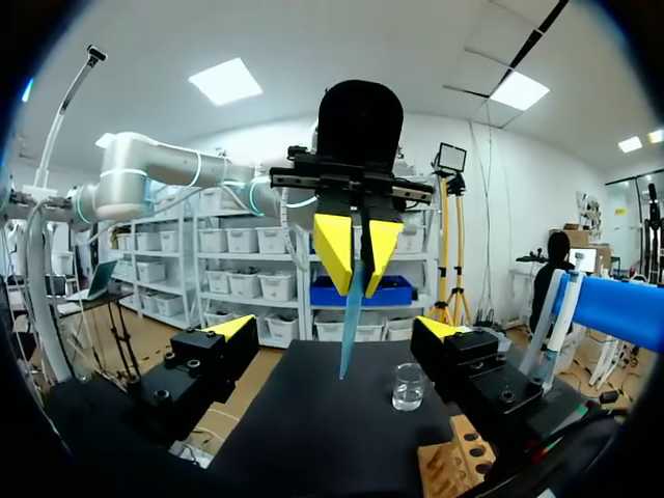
the point at x=154, y=269 z-depth - 2.17 m
camera range to the point at x=488, y=256 - 2.11 m
closer one (the point at x=375, y=66, the point at x=426, y=417) - The point at x=426, y=417
line length the point at x=154, y=269 to the point at x=211, y=293 - 1.18 m
